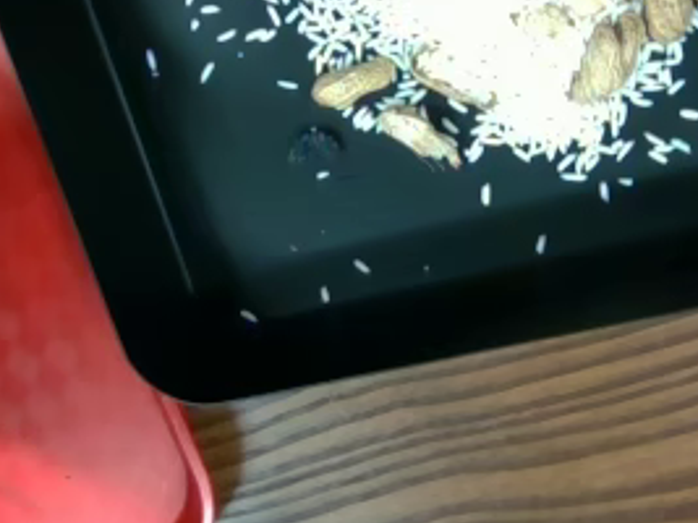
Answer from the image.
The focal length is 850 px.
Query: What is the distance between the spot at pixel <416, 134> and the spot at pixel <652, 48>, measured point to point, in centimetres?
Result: 7.1 cm
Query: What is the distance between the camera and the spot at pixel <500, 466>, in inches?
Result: 11.6 in
